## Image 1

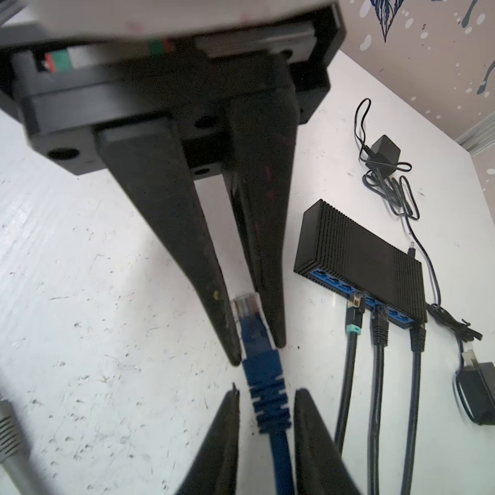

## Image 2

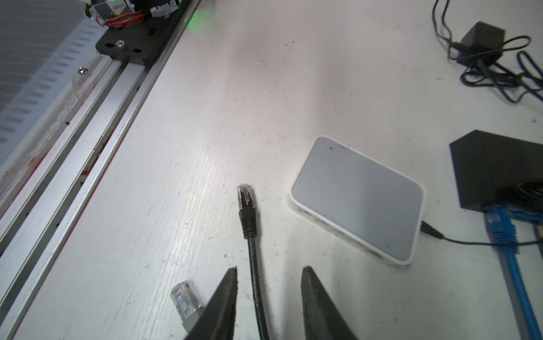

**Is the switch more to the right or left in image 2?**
right

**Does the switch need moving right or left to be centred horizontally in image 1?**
left

